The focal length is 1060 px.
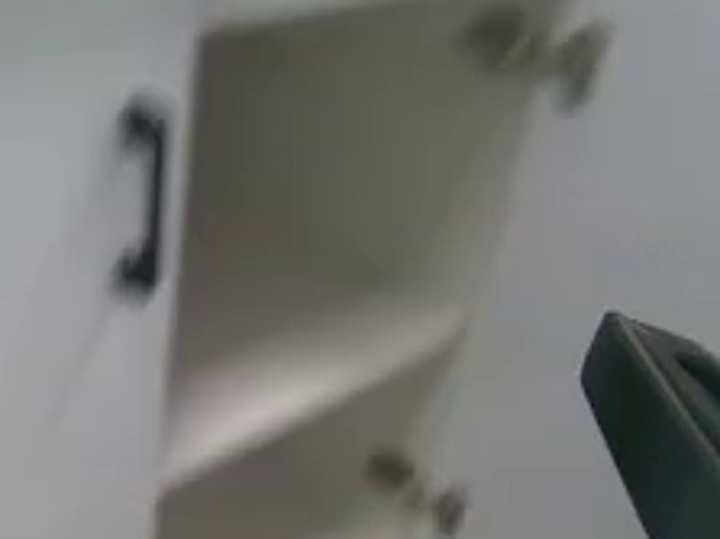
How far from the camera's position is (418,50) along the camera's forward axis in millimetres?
874

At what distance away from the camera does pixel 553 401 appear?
899 mm

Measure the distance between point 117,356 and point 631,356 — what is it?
474 mm

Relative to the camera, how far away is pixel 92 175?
496 millimetres

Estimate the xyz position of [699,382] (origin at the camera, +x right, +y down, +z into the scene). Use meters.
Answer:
(0.034, 0.012, 0.121)

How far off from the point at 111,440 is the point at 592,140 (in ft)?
1.38

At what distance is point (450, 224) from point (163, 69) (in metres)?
0.43

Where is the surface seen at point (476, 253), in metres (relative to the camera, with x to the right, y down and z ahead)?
(0.086, -0.011, 0.896)

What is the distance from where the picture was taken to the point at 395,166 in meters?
0.91

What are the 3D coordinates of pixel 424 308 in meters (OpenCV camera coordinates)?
(0.049, 0.034, 0.937)

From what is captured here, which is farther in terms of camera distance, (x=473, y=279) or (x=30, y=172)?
(x=473, y=279)

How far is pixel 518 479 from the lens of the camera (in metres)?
0.94

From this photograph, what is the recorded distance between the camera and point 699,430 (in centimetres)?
11.5

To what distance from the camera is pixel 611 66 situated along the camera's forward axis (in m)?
0.80

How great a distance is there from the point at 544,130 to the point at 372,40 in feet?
0.52

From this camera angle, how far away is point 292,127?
957mm

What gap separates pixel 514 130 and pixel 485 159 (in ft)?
0.11

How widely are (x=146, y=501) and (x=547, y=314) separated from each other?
1.231 ft

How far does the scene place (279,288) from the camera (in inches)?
37.30

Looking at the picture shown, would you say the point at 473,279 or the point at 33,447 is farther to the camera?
the point at 473,279
